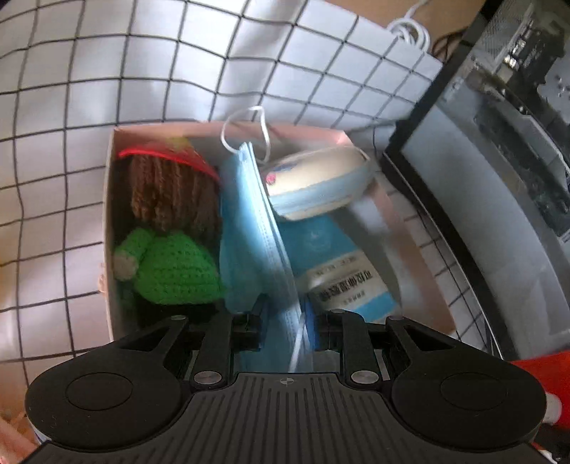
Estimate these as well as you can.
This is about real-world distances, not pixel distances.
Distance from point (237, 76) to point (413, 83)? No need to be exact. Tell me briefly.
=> The distance separating point (413, 83) and point (237, 76) is roughly 0.19m.
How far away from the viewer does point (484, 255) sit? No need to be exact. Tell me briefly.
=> The camera's distance to point (484, 255) comes out to 0.24m.
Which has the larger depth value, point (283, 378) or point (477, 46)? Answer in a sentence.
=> Ranking point (283, 378) and point (477, 46) by depth, the farther comes out as point (477, 46).
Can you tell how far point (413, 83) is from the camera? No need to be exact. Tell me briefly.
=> The estimated depth of point (413, 83) from the camera is 0.24m.
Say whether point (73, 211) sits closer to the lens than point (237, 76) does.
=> Yes
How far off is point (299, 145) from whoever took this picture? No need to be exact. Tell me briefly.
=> The depth of point (299, 145) is 0.21m.
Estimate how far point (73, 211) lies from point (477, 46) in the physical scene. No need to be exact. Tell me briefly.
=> The 3D distance between point (477, 46) and point (73, 211) comes to 0.42m.
